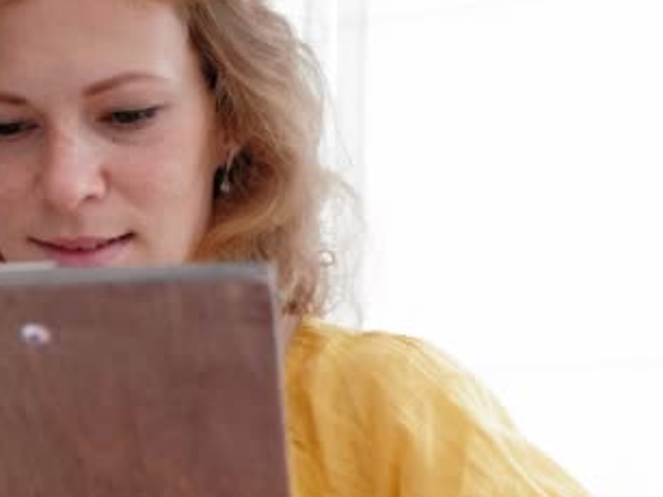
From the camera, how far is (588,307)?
2.31m

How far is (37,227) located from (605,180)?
120 cm

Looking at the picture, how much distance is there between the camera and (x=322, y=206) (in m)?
1.62

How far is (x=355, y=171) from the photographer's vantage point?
7.92 ft

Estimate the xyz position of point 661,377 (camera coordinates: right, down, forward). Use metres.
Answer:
(0.52, 0.20, 2.27)

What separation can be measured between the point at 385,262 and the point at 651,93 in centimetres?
53

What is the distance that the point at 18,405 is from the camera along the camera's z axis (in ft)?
2.05

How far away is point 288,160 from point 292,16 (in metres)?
1.15

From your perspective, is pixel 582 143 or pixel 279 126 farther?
pixel 582 143

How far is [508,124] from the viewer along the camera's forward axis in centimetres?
237

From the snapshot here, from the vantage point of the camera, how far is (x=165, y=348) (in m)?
0.60

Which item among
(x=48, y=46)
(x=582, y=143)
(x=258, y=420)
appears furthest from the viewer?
(x=582, y=143)

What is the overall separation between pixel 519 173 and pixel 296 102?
35.5 inches

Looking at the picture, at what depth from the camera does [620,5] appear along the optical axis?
90.8 inches

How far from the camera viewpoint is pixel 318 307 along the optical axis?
1553 mm

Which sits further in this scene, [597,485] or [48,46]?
[597,485]

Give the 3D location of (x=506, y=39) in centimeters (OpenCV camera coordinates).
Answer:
(29, -35, 240)

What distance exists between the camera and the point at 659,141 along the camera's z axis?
2.24m

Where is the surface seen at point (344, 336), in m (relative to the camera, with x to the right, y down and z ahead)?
(0.01, 0.08, 1.38)

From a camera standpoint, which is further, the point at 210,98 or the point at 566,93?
the point at 566,93

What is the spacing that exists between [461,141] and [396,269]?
0.25 m

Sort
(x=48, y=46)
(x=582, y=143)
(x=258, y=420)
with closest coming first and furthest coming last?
(x=258, y=420) → (x=48, y=46) → (x=582, y=143)

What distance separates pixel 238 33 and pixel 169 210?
0.20 m
